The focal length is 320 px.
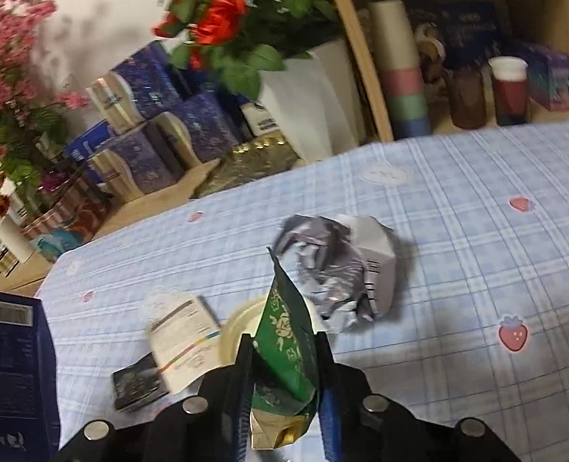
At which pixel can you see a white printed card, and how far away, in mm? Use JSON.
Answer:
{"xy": [183, 343], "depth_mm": 281}

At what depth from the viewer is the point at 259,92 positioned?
0.37 m

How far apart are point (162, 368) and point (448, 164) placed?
0.40 meters

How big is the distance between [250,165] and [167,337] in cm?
42.3

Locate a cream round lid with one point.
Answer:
(238, 330)

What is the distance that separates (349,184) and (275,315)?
328mm

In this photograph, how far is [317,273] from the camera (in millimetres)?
248

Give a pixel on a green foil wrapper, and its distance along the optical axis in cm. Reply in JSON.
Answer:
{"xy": [288, 343], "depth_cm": 9.5}

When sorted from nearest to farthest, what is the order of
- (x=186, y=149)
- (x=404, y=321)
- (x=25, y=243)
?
(x=404, y=321) < (x=186, y=149) < (x=25, y=243)

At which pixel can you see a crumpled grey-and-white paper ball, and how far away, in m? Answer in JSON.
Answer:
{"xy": [340, 270], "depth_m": 0.230}

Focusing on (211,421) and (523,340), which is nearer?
(211,421)

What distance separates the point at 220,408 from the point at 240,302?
24.8cm

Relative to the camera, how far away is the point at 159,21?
67.5cm

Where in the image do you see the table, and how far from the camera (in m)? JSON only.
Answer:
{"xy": [519, 254], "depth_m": 0.233}

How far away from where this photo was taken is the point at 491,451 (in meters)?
0.05

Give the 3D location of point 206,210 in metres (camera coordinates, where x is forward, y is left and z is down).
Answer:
(0.502, 0.124, -0.034)

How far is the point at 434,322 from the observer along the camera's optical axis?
0.729ft

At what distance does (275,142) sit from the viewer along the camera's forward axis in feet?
2.26

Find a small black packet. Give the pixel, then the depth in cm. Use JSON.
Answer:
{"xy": [138, 383], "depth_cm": 26.2}

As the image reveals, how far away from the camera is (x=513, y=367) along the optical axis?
16.7cm

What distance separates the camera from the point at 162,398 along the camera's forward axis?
0.26 metres

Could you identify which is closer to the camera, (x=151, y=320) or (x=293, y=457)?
(x=293, y=457)

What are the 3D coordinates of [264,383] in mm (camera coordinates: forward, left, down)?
(97, 7, 49)
